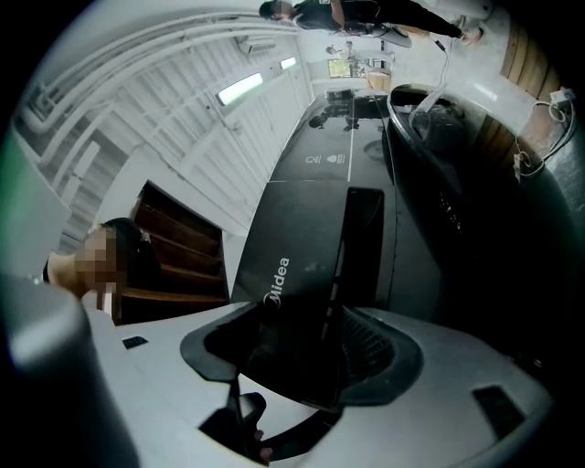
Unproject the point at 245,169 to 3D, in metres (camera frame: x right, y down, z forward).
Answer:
(-0.974, -1.249, 2.436)

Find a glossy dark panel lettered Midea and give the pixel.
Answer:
[306,273]

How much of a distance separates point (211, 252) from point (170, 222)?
2.421 feet

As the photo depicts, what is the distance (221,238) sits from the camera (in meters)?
1.99

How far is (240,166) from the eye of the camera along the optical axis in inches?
90.73

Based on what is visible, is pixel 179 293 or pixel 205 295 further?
pixel 205 295

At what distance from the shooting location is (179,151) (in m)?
1.24

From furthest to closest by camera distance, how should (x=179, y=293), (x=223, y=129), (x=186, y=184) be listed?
(x=223, y=129) → (x=186, y=184) → (x=179, y=293)

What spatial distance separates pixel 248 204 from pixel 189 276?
183.3 centimetres

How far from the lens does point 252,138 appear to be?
239.6 cm

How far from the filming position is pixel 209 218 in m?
1.67

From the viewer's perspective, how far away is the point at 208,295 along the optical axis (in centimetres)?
145.9

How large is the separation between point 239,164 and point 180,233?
1590 mm

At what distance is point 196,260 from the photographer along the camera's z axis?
142.8 cm

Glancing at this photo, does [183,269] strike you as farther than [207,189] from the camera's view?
No

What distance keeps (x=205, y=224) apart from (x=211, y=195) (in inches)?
18.05

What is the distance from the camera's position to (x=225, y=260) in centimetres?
187.2

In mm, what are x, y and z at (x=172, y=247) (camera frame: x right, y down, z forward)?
(-1269, 135, 1134)
